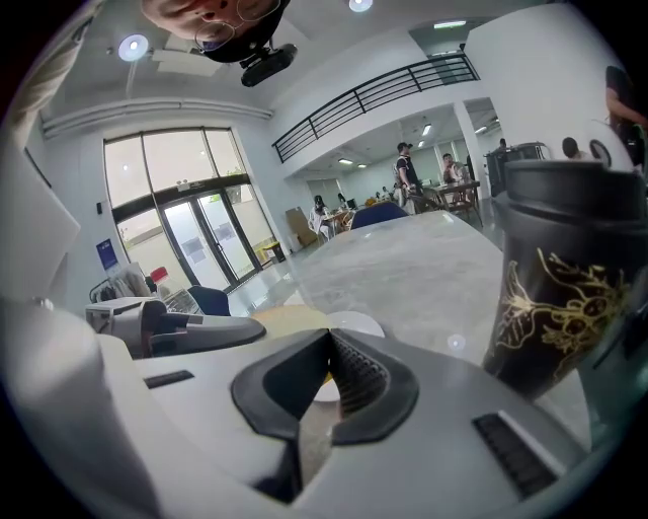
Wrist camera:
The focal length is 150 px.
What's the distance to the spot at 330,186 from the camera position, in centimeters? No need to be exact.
About 543 cm
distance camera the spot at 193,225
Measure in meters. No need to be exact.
About 2.72 m
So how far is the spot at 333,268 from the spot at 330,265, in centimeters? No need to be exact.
About 3 cm
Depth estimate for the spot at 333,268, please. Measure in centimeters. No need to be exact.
About 50 cm
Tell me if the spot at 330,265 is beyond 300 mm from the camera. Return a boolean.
True
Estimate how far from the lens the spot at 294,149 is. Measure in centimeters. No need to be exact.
About 403 cm
